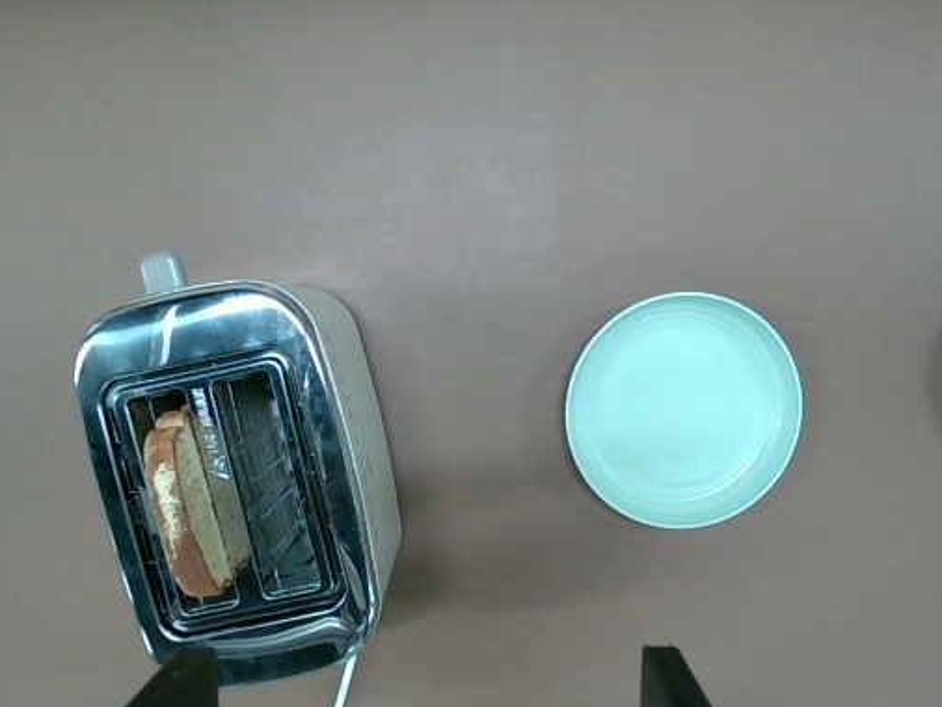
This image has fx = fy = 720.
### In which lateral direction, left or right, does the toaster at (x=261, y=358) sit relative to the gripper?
Left.

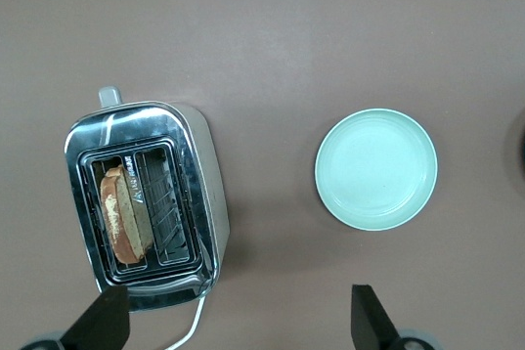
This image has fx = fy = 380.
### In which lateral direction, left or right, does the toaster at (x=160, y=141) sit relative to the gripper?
Left.

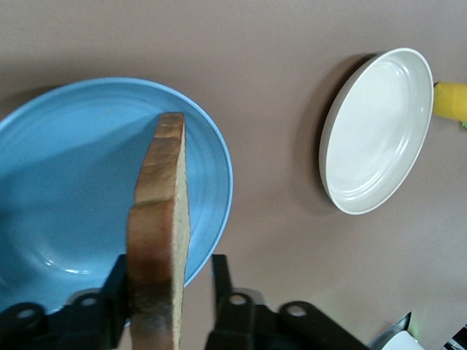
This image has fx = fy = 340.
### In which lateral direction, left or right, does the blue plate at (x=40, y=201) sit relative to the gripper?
Left.

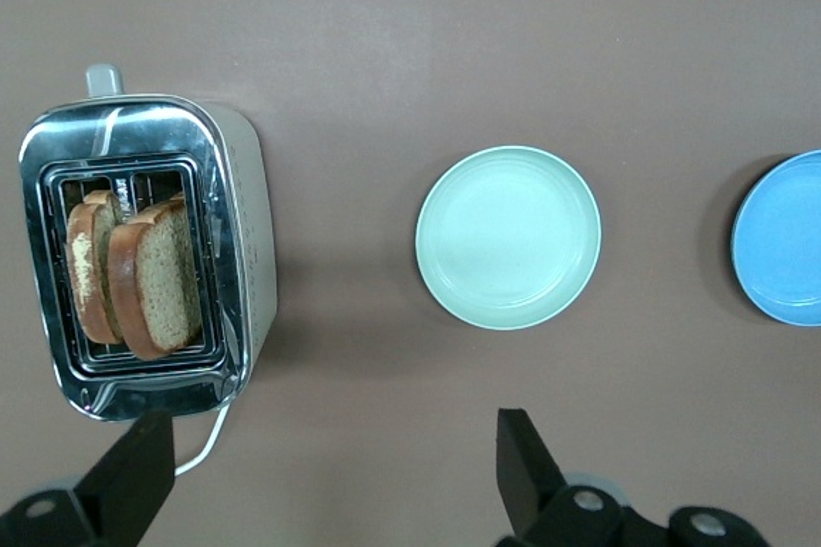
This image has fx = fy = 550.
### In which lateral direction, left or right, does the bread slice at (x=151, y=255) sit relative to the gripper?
Left.

